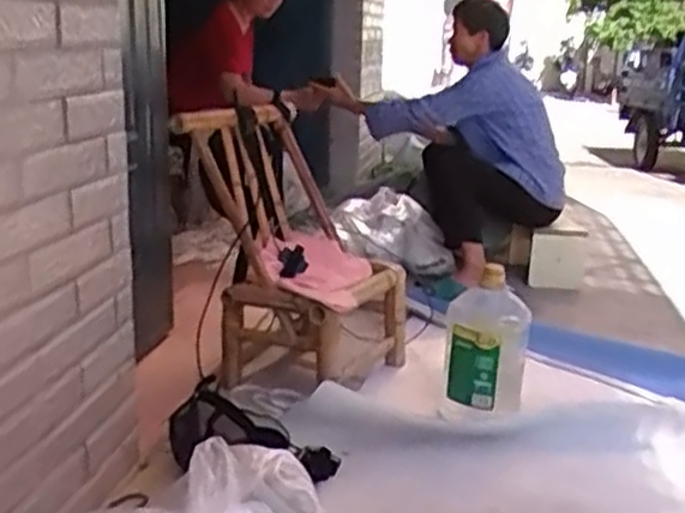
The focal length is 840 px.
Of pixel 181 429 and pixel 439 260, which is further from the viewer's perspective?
pixel 439 260

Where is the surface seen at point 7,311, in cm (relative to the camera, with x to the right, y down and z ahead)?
(-40.2, 6.6, 103.2)

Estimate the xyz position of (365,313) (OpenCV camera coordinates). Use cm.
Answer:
(5.6, 14.0, 206.7)

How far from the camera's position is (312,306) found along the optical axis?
1.733 metres

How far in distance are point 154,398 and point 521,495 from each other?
99.4 centimetres

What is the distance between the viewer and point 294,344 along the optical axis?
178.0cm

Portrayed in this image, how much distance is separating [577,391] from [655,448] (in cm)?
34.6

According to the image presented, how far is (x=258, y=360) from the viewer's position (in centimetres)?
188.0

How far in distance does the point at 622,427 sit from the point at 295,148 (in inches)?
39.76

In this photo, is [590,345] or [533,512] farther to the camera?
[590,345]

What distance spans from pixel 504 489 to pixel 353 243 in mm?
1050

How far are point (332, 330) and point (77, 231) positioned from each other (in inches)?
24.67

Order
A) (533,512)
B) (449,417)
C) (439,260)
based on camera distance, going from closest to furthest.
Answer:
1. (533,512)
2. (449,417)
3. (439,260)

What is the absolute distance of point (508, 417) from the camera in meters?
1.771

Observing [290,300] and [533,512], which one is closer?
[533,512]

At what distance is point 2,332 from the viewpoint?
1019 millimetres

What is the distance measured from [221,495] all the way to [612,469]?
0.979 m

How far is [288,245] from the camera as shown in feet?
6.392

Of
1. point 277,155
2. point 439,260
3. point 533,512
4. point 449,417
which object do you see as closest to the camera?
point 533,512

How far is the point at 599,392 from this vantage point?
2096 millimetres

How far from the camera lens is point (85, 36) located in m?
1.220

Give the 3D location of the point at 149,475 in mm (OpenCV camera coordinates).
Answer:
(-349, 396, 1540)

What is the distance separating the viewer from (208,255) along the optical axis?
2893 millimetres
